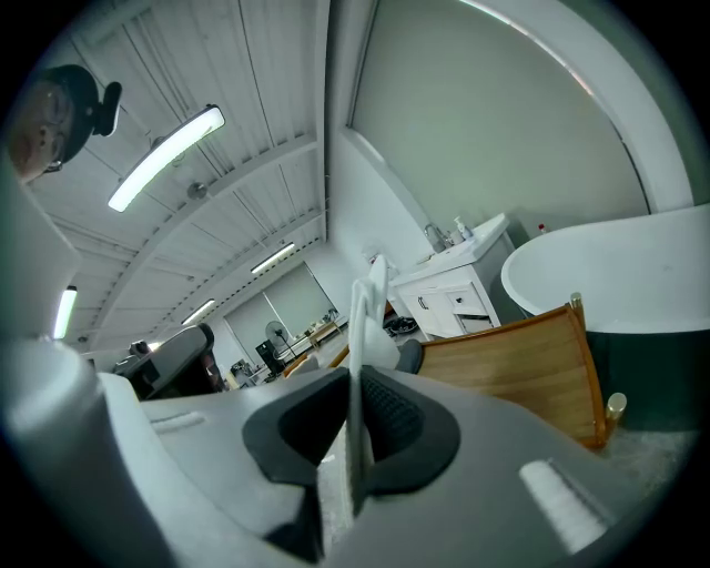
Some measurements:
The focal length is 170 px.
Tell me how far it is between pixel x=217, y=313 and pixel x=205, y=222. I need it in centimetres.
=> 397
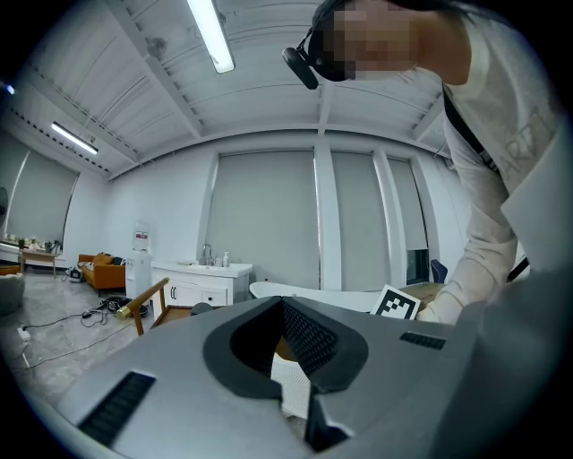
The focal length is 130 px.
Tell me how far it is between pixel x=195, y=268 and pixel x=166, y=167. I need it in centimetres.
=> 233
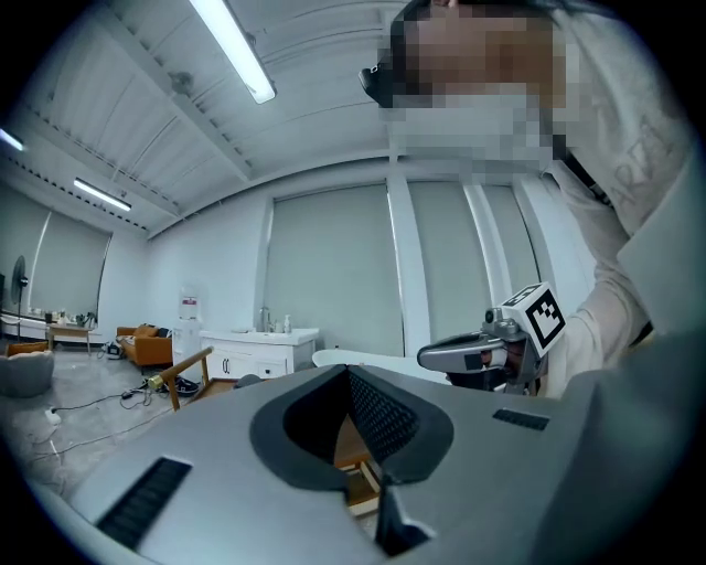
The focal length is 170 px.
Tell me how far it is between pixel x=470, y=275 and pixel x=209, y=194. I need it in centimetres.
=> 403
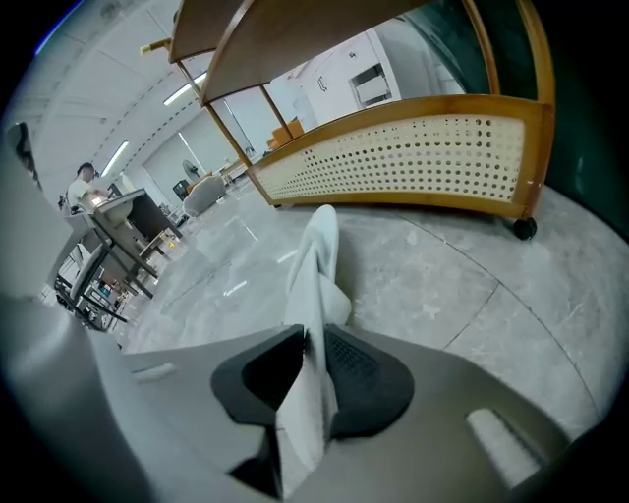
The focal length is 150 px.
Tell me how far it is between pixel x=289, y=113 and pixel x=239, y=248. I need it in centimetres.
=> 406
